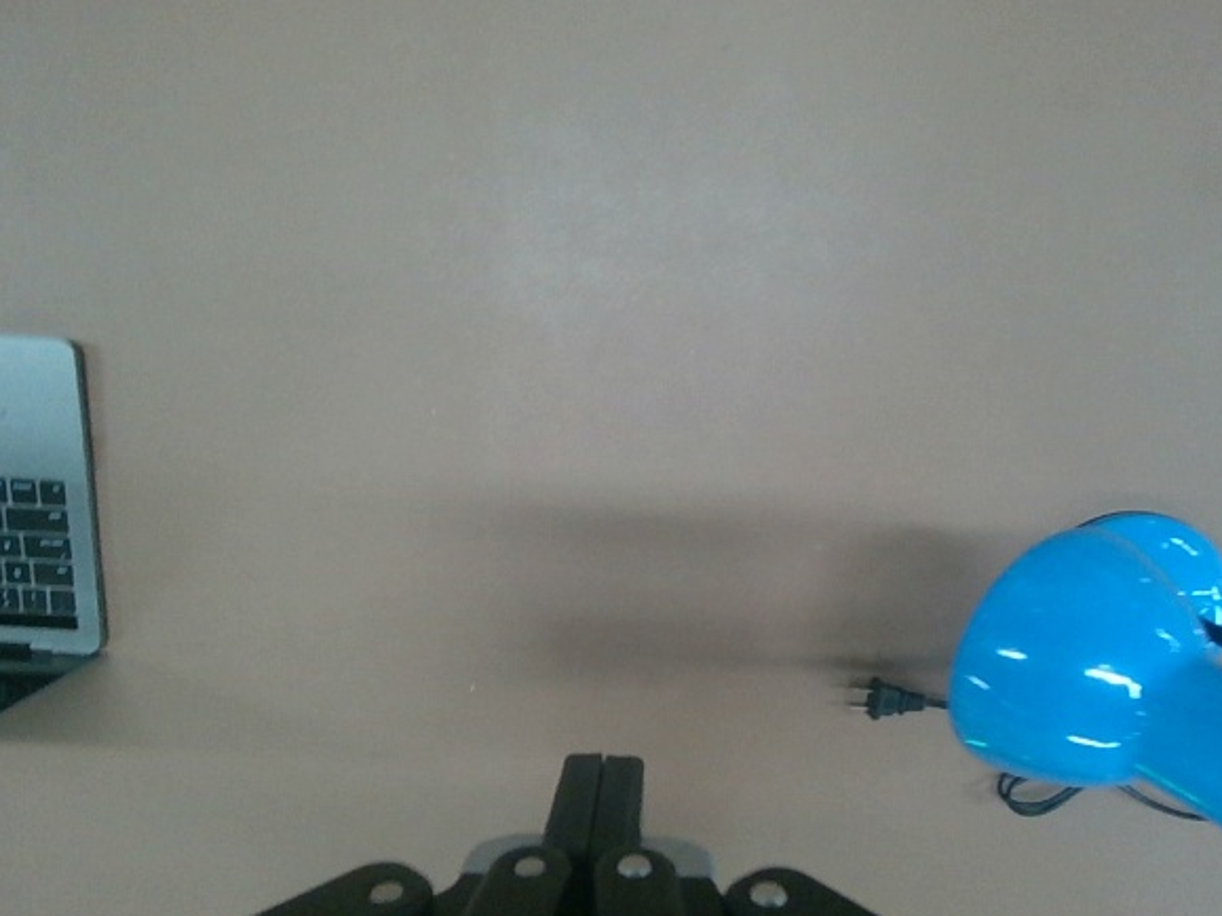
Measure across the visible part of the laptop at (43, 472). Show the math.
Real size ≈ 23.1 cm
Opposite edges: (43, 338), (43, 684)
Size in pixels = 684 - 338 = 346 px
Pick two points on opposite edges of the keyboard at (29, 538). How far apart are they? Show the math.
Real size ≈ 10.1 cm
Opposite edges: (29, 480), (29, 625)
Size in pixels = 625 - 480 = 145 px
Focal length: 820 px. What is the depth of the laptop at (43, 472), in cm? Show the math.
Depth = focal length * real size / size in pixels = 820 * 23.1 / 346 = 54.7 cm
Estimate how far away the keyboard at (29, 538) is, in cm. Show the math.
Depth = focal length * real size / size in pixels = 820 * 10.1 / 145 = 57.1 cm
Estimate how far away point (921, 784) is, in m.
0.581
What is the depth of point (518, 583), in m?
0.552
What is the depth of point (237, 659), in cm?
56.3
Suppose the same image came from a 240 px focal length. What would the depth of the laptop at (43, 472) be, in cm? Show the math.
Depth = focal length * real size / size in pixels = 240 * 23.1 / 346 = 16.0 cm
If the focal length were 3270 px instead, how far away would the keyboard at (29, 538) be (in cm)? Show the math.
Depth = focal length * real size / size in pixels = 3270 * 10.1 / 145 = 227.8 cm
